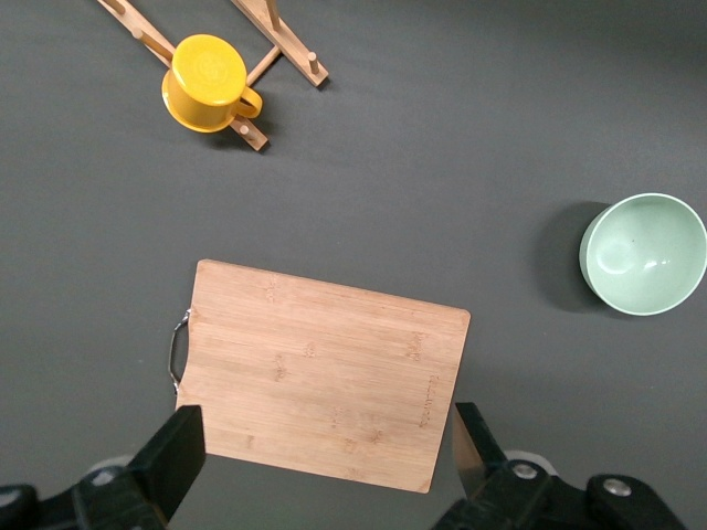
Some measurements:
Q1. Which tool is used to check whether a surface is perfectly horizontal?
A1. A spirit level

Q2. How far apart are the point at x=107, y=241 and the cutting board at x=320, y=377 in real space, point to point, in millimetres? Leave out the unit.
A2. 308

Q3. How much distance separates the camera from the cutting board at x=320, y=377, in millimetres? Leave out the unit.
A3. 527

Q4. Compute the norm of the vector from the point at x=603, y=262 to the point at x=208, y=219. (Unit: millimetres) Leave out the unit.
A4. 482

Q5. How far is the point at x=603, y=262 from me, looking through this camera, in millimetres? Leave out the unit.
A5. 516

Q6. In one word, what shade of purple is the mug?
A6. Yellow

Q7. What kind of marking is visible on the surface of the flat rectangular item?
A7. Light wood grain with darker flecks

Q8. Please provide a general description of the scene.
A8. A wooden cutting board with a metal handle lies on a plain dark grey surface, with a pale green bowl to its right. A yellow mug hangs on a wooden rack with pegs near the top left. Two dark gripper fingers extend into view from the bottom edge.

